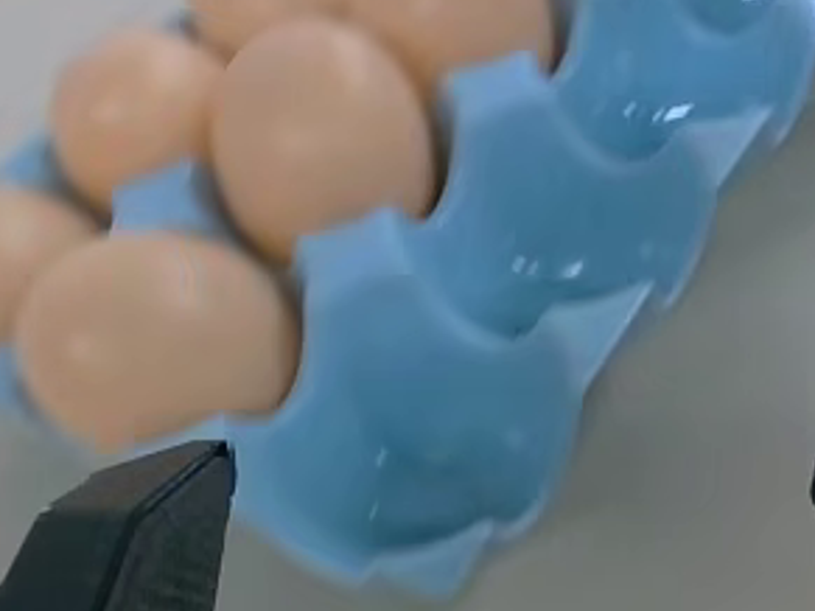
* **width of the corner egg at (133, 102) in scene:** 0.037 m
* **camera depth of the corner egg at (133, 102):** 0.216 m
